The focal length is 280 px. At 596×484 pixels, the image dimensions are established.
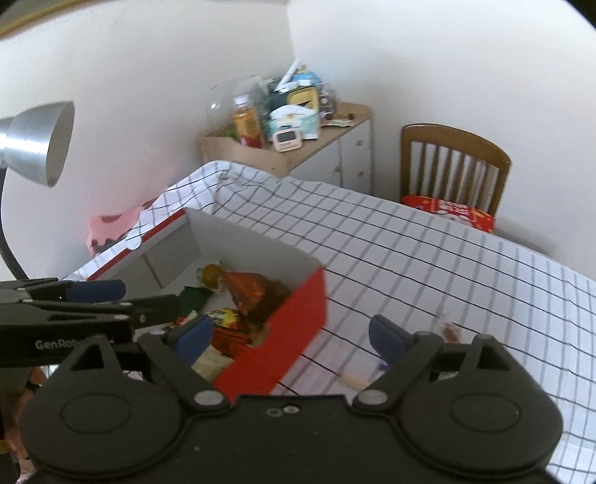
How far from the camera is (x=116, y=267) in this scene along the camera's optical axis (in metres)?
0.361

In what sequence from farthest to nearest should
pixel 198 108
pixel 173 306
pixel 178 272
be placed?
pixel 198 108 → pixel 178 272 → pixel 173 306

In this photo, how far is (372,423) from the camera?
0.159 ft

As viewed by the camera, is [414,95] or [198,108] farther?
[414,95]

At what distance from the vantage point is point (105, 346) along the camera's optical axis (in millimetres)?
70

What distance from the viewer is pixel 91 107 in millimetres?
495

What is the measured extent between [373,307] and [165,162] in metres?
0.713

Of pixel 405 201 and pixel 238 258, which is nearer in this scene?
pixel 238 258

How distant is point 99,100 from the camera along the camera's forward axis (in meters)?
0.507

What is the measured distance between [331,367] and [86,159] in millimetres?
731

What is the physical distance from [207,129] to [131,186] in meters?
0.315

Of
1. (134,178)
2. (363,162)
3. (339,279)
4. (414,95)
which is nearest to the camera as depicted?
(339,279)

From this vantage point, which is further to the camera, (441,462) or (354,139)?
(354,139)

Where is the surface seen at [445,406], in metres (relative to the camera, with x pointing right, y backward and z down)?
(0.035, -0.049, 0.034)

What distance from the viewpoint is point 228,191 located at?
2.080 ft

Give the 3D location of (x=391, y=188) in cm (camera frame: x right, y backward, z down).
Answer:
(45.1, -118.1, -29.7)

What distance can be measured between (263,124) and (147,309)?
2.536 feet

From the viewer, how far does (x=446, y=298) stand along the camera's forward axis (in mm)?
361

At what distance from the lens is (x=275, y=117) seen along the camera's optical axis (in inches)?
31.72

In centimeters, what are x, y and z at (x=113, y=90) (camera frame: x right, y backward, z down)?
(-47.3, -52.5, -43.1)

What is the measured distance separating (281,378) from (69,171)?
689mm

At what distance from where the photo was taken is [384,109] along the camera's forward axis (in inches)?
38.39

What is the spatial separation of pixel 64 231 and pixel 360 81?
3.801ft
